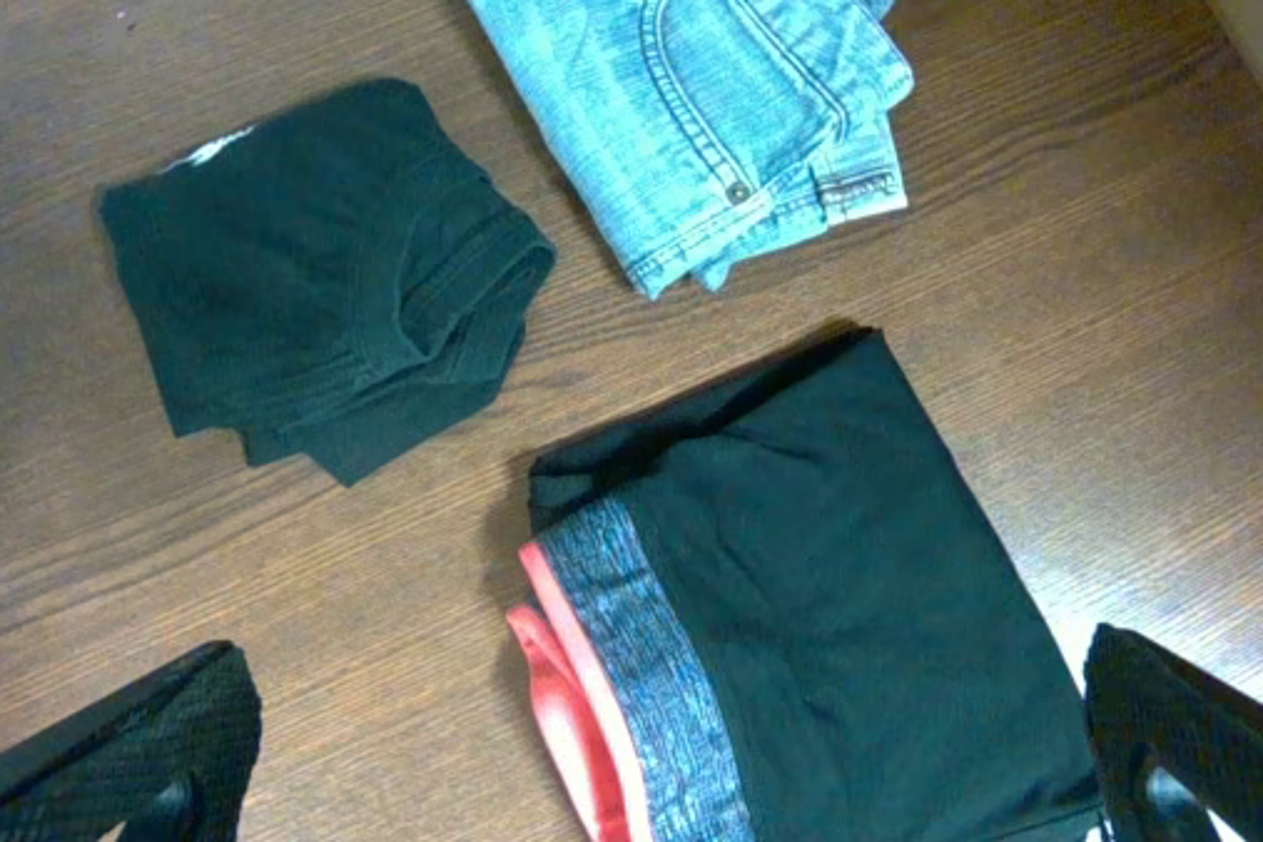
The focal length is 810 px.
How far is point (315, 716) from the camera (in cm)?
33.7
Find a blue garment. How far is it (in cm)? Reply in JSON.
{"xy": [708, 68], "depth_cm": 35.1}
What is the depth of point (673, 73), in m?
0.350
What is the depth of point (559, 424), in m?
0.362
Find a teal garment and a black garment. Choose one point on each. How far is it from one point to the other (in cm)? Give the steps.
Teal garment: at (332, 260), depth ≈ 33.7 cm
Black garment: at (825, 554), depth ≈ 33.7 cm
Offset across the image ≈ 24.0 cm
Depth offset = 33.7 - 33.7 = 0.0 cm
Straight-line distance = √(offset across the image² + depth offset²) = √(24.0² + 0.0²) = 24.0 cm
